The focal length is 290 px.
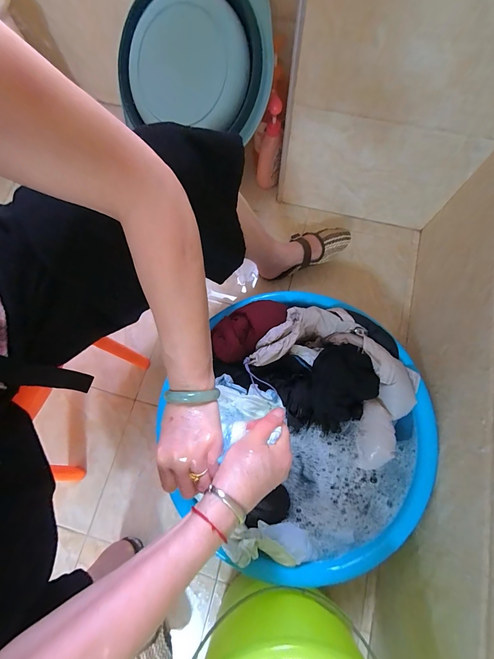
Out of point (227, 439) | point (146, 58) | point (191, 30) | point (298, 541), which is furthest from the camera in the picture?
point (146, 58)

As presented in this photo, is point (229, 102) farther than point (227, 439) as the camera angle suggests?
Yes

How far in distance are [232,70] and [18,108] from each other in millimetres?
643

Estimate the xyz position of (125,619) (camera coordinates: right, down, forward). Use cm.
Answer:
(-9.0, 21.5, 21.7)

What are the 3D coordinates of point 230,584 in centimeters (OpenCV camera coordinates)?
(-3.4, 53.2, 61.1)

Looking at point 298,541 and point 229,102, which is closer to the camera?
point 298,541

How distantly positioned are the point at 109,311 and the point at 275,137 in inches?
23.46

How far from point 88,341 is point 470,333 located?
0.669 metres

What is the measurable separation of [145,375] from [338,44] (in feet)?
2.473

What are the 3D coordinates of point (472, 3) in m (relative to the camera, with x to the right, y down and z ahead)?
(0.312, -0.450, 0.404)

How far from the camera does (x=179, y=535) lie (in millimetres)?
252

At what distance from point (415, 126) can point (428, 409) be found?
1.757 feet

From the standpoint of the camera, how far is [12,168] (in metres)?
0.189

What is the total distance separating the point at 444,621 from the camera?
413 millimetres

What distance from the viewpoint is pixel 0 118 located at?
6.70 inches

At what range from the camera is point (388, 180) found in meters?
0.677

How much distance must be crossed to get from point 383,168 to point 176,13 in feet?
1.755

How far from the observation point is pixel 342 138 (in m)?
0.613

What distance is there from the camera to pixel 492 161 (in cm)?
57.6

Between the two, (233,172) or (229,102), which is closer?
(233,172)

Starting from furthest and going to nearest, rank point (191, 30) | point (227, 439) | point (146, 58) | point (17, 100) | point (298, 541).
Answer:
1. point (146, 58)
2. point (191, 30)
3. point (298, 541)
4. point (227, 439)
5. point (17, 100)

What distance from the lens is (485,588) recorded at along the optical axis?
0.367 meters

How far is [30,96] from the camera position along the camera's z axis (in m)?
0.174
